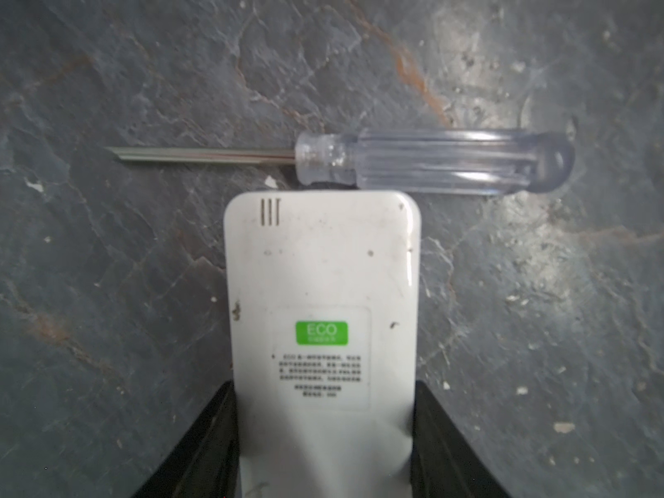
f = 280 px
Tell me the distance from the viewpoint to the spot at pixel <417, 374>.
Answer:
10.4 cm
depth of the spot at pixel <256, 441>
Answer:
8.5 cm
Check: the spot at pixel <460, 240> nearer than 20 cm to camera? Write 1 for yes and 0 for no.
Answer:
1
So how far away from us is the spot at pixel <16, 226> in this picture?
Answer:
10.8 cm
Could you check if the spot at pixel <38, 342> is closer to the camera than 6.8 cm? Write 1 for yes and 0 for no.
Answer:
0
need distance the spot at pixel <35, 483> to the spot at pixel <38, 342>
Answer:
6.7 cm
